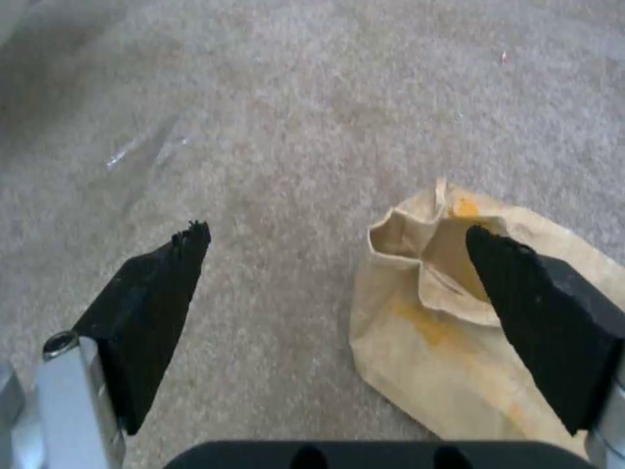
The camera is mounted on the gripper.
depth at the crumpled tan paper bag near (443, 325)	177 millimetres
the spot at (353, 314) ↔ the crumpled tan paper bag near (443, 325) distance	50 millimetres
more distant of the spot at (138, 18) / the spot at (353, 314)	the spot at (138, 18)
